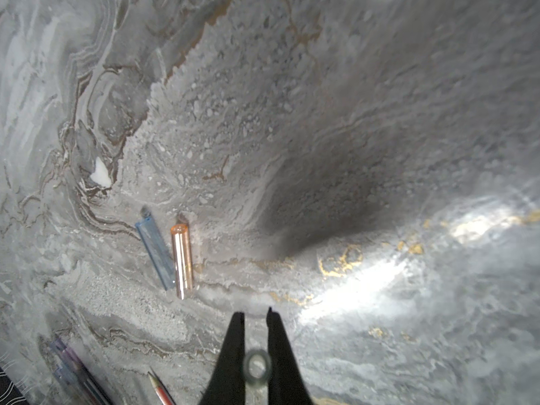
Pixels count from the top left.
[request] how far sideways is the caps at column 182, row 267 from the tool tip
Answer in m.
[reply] I'd say 0.052 metres left.
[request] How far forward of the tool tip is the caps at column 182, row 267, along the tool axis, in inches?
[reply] Something like 1.9 inches.
